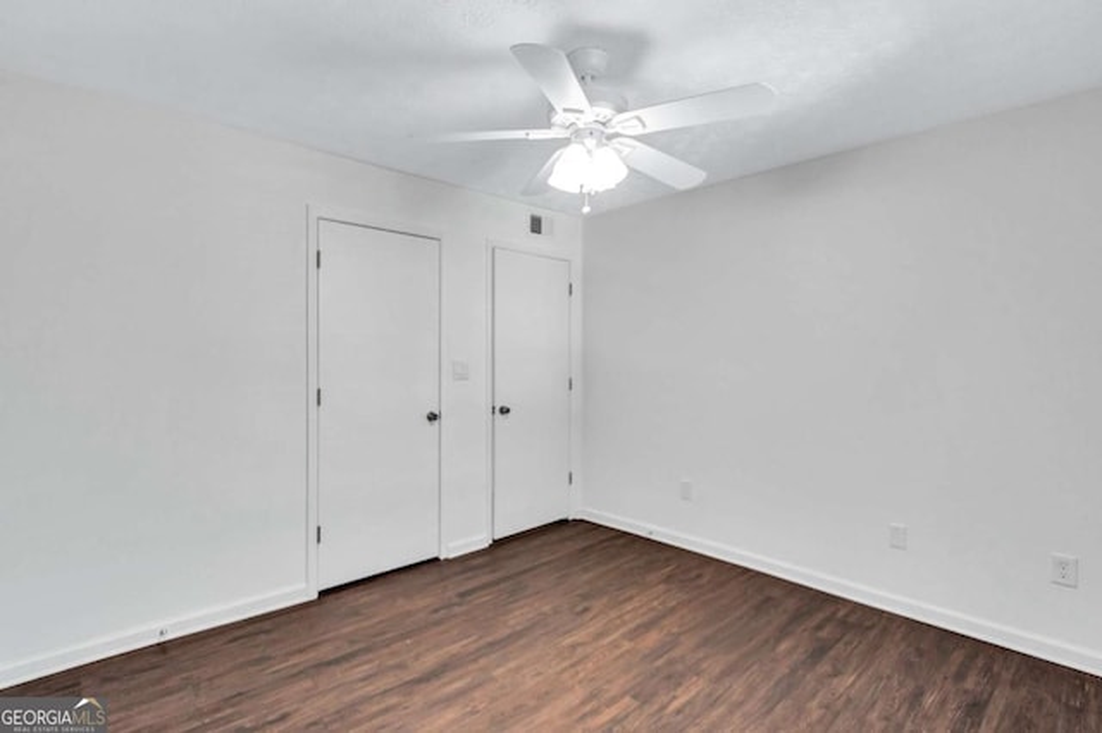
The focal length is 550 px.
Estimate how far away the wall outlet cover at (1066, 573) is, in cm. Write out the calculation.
Opposite edges: (1064, 554), (1064, 587)
True span ≈ 14.0 cm
Span in the image = 587 − 554 = 33 px
Depth = focal length × true span / span in the image = 550 × 14.0 / 33 = 233.3 cm
